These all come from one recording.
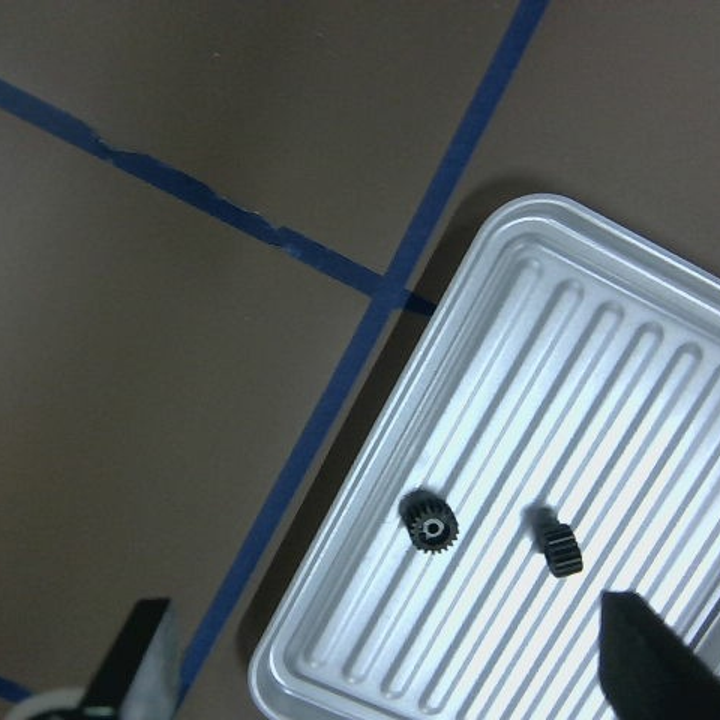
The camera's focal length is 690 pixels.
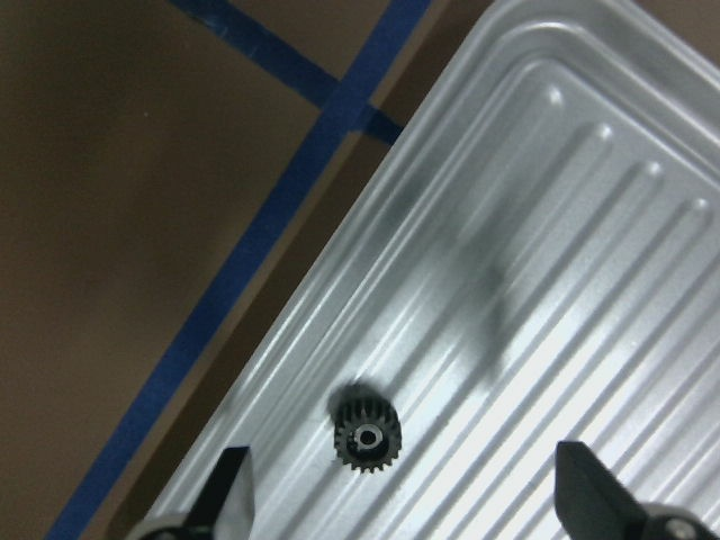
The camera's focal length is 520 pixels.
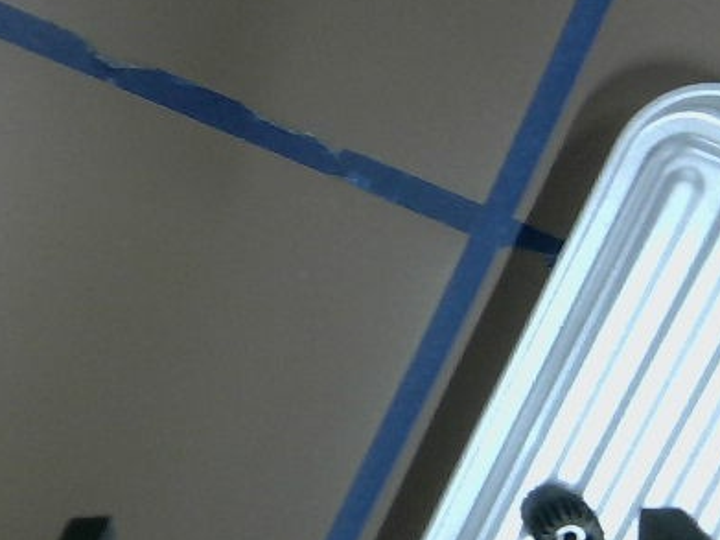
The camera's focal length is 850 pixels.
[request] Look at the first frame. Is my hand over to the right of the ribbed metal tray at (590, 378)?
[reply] no
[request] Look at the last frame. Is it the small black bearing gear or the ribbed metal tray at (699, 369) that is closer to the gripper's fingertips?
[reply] the small black bearing gear
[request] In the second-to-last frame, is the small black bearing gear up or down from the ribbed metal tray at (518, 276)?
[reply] down
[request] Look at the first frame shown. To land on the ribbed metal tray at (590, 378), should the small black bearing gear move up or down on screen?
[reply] up
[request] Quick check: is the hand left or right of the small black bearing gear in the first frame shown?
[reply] left
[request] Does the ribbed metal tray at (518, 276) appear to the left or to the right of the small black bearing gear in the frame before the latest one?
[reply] right
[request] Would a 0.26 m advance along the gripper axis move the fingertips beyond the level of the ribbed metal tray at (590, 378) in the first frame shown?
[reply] yes
